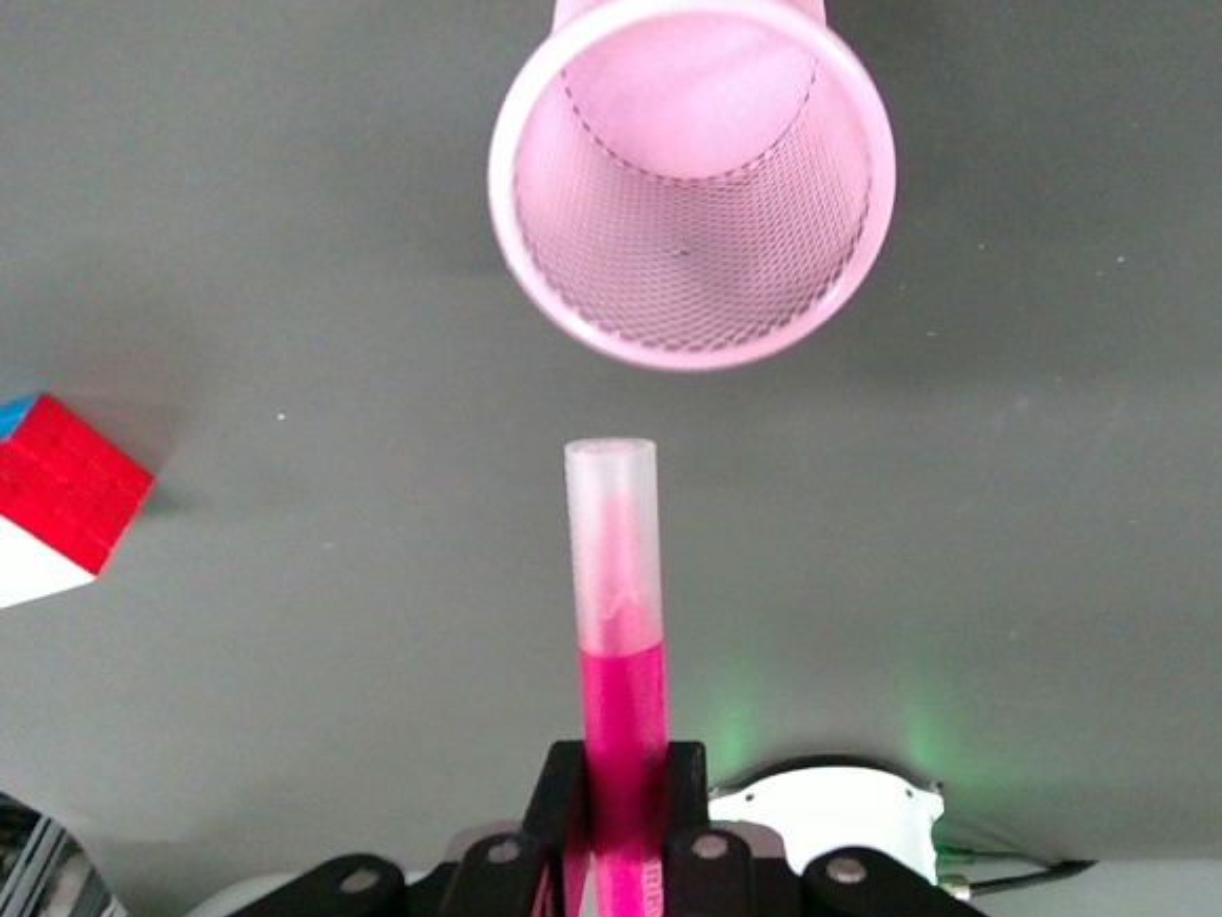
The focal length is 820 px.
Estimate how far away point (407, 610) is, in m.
0.469
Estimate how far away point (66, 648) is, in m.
0.499
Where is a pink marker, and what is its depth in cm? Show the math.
Position in the image: (612, 473)
Endpoints: (584, 726), (664, 723)
Apparent size = sqrt((664 - 584)**2 + (726 - 723)**2) = 80 px
Physical size ~ 1.4 cm
Depth = focal length * physical size / apparent size = 820 * 1.4 / 80 = 14.3 cm
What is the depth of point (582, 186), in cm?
23.3
